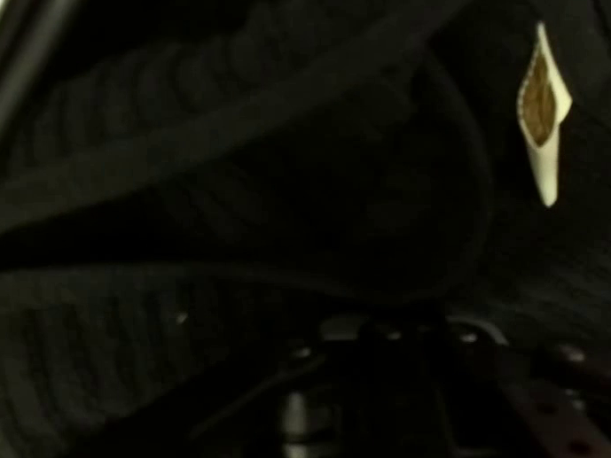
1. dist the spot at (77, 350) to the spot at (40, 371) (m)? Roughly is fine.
The Euclidean distance from the spot at (77, 350) to the spot at (40, 371) measures 0.01 meters.
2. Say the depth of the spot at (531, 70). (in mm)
The camera is separated from the spot at (531, 70) by 168 millimeters.
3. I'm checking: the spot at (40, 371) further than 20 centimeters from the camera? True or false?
False.
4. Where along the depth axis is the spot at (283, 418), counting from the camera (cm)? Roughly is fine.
Relative to the camera, the spot at (283, 418) sits at a depth of 12 centimeters.
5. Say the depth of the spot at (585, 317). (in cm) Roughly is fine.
The spot at (585, 317) sits 16 centimeters from the camera.
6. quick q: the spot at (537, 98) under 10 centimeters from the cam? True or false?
False.
